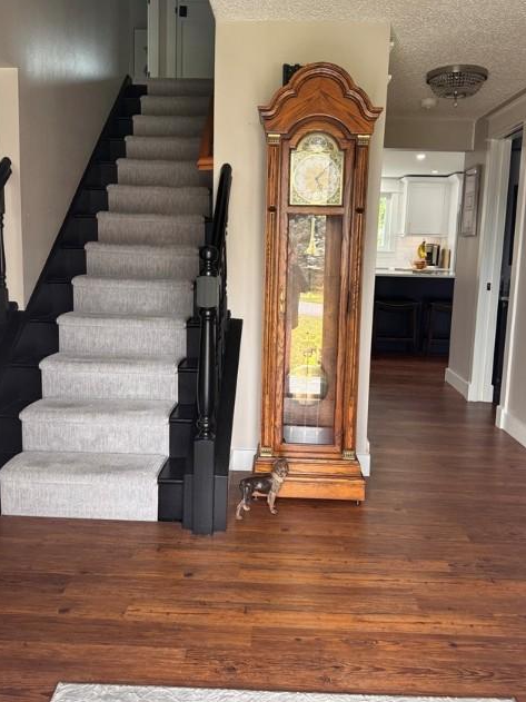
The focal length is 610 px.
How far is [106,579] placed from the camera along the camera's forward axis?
231 cm

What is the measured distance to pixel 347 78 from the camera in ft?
8.88

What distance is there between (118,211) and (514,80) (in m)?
2.82

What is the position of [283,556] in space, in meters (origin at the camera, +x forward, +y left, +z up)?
(2.52, -0.08, -0.84)

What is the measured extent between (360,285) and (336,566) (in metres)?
1.29

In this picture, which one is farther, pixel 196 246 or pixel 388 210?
pixel 388 210

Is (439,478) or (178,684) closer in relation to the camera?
(178,684)

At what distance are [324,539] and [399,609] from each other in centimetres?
55

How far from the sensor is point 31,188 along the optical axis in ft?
11.0

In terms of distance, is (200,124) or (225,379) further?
(200,124)

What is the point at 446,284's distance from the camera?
7407mm

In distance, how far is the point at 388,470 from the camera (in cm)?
356

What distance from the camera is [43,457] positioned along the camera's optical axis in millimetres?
2908

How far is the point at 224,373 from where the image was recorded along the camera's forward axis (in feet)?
10.4

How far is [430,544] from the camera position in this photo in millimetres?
2675

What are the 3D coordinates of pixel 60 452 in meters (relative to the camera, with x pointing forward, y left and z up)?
(2.99, 0.99, -0.49)

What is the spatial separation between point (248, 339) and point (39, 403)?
3.77 feet

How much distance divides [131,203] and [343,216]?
1.86 metres

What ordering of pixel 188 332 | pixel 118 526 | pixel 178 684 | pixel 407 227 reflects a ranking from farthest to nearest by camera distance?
1. pixel 407 227
2. pixel 188 332
3. pixel 118 526
4. pixel 178 684

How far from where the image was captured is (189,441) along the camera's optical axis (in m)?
3.00

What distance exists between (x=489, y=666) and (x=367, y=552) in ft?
2.42

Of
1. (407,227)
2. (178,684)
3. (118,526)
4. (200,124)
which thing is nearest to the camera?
(178,684)

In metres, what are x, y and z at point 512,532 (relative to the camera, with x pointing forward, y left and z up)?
(2.81, -1.14, -0.83)
